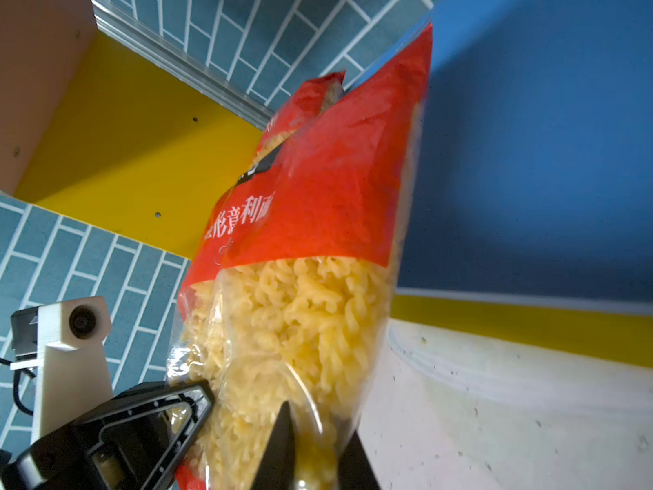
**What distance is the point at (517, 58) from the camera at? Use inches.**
Somewhere near 5.4 in.

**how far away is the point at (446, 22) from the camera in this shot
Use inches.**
I'd estimate 7.6 in.

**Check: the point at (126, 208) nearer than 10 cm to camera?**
no

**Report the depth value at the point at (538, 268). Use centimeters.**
Estimated at 10.0 cm.

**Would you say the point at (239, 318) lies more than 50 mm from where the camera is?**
yes

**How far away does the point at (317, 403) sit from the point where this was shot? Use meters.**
The point at (317, 403) sits about 0.077 m away.

